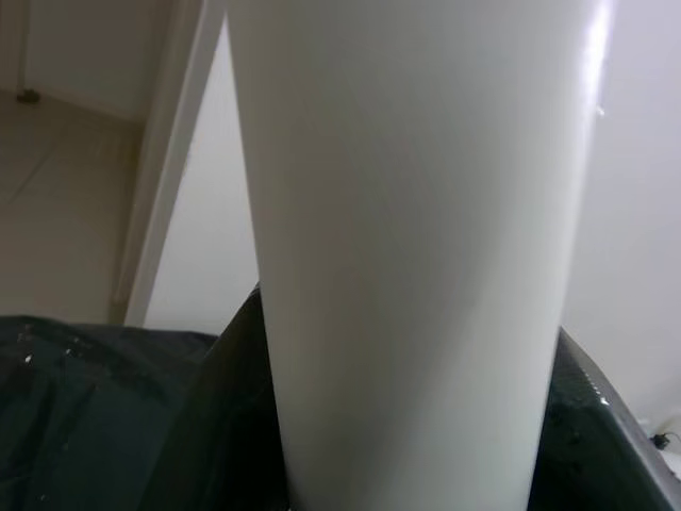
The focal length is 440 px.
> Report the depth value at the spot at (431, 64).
I'd say 4.4 centimetres.
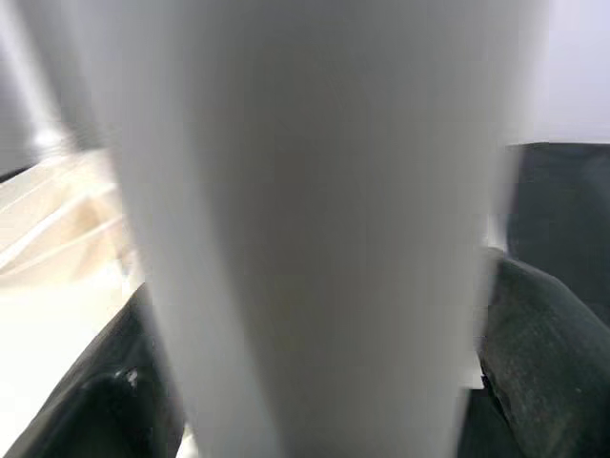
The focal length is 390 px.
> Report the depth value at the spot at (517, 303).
I'd say 6.4 centimetres.
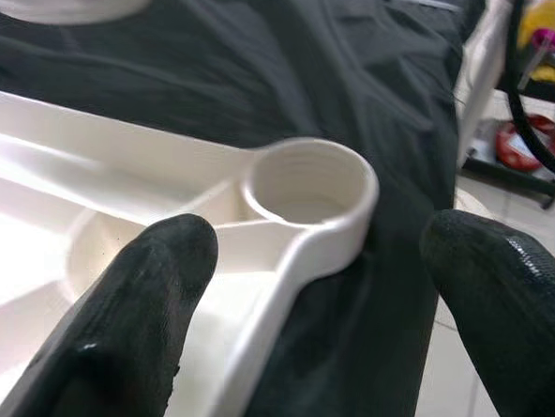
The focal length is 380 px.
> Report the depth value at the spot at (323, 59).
I'd say 25.4 centimetres.
